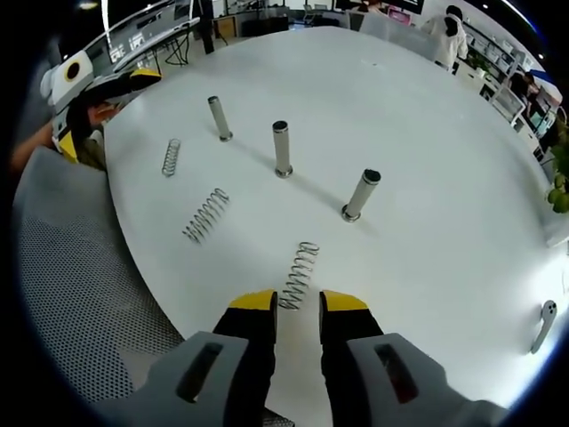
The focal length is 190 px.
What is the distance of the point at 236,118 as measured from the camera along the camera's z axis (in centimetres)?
22.0

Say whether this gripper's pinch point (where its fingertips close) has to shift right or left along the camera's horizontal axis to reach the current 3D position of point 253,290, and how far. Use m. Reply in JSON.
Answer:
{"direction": "left", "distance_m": 0.033}

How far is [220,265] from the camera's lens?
0.455 ft

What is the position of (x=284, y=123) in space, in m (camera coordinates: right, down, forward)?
(-0.005, -0.064, 0.128)

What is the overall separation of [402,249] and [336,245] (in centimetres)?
6.1

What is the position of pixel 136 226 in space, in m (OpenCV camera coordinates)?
(-0.171, 0.017, 0.155)

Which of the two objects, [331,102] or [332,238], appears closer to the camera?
[332,238]

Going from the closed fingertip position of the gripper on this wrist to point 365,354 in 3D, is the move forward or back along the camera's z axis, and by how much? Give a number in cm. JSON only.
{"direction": "back", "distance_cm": 8.0}

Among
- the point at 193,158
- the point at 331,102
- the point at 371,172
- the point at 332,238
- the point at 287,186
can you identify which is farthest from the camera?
the point at 331,102

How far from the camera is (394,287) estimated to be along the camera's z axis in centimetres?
12.7

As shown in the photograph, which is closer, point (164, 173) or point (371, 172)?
point (371, 172)

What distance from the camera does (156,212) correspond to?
161 mm

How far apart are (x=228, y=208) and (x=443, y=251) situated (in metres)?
0.21

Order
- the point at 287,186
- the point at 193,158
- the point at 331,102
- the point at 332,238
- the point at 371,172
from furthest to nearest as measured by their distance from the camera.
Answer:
the point at 331,102 > the point at 193,158 > the point at 287,186 > the point at 332,238 > the point at 371,172

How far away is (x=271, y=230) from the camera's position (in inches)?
5.96

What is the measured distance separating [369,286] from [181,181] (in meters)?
0.20

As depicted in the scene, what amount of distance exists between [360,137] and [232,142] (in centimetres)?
14.9

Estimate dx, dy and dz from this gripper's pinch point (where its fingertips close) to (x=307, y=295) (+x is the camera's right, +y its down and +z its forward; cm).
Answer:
(0.7, 0.1, 0.3)

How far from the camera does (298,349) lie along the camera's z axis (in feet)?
0.36

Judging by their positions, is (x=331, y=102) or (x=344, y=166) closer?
(x=344, y=166)

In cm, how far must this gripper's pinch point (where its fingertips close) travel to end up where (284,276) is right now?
1.9

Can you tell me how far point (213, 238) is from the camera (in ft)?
0.49

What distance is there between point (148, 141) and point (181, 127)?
0.07 m

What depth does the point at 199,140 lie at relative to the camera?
204 mm

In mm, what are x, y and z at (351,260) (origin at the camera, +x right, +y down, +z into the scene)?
(47, 39, 139)

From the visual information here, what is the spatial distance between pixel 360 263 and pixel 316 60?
1.394 feet

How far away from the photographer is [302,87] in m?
0.26
